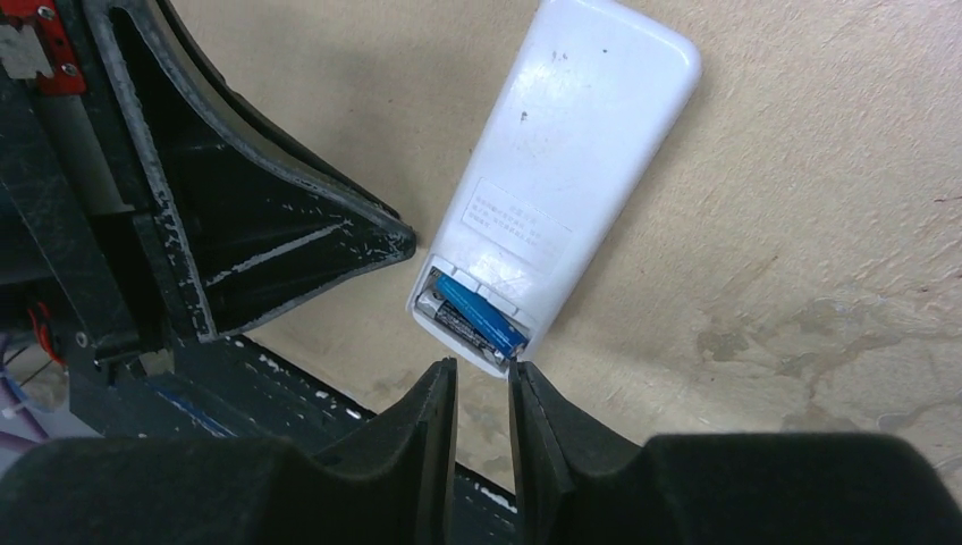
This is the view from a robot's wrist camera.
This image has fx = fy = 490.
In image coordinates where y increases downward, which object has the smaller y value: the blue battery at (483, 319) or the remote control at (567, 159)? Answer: the remote control
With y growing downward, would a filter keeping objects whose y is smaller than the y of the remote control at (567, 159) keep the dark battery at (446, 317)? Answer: no
